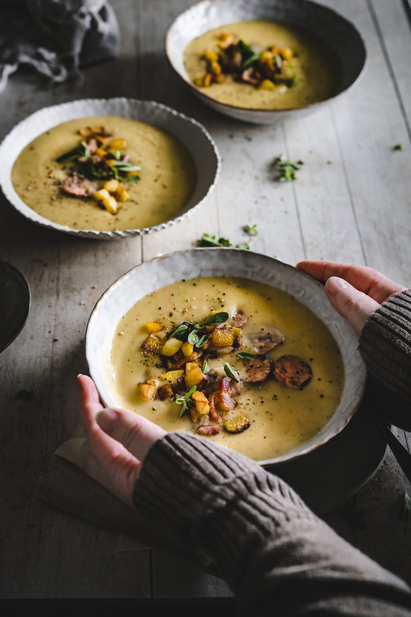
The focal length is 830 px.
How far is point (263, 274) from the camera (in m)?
0.658
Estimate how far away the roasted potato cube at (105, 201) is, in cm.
76.2
